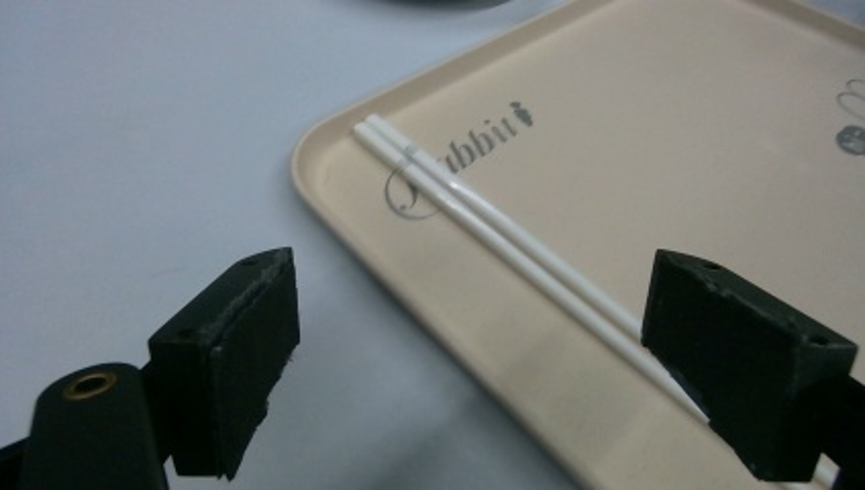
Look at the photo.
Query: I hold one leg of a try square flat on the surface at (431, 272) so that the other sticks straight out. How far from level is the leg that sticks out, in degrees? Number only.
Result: 89
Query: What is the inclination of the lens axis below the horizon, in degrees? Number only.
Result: 55
